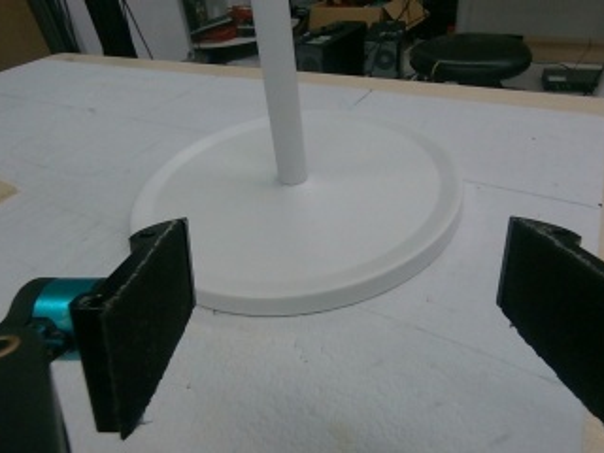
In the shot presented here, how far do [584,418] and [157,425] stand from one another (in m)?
0.15

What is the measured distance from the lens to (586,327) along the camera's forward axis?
0.225 feet

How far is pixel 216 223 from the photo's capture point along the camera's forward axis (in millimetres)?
236

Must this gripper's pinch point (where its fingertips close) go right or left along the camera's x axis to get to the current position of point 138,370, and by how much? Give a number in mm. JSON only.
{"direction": "left", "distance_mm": 39}

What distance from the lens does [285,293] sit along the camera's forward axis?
0.613 feet

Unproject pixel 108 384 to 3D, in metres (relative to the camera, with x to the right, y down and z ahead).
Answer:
(-0.032, 0.026, 0.068)

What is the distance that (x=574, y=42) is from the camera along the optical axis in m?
1.93

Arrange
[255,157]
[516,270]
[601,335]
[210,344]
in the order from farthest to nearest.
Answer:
[255,157], [210,344], [516,270], [601,335]

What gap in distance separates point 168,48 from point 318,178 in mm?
2624

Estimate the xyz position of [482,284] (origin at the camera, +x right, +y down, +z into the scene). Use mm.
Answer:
(85, 27, 193)

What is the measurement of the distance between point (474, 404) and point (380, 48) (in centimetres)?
176.3

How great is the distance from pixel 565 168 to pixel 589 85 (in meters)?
1.98

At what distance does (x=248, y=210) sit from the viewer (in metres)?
0.24

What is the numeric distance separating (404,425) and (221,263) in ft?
0.37

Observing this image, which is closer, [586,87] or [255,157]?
[255,157]

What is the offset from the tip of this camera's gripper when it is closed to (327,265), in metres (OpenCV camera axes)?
(0.003, 0.012, 0.087)

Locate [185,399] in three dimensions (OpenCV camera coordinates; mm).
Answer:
(-46, 69, 163)

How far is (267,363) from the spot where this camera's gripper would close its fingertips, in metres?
0.08

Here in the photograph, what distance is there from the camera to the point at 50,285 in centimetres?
7.8

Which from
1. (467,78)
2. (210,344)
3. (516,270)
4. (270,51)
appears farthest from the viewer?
(467,78)

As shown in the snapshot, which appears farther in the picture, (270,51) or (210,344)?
(270,51)

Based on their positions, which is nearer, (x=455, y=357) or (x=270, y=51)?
(x=455, y=357)

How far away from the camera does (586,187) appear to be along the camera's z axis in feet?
0.79

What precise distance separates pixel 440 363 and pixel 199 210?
15.9 cm

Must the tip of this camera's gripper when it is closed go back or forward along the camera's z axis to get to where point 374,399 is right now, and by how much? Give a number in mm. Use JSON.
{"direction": "forward", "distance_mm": 42}

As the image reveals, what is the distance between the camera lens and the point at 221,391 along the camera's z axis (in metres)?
0.16

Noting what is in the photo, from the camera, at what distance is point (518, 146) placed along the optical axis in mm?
287
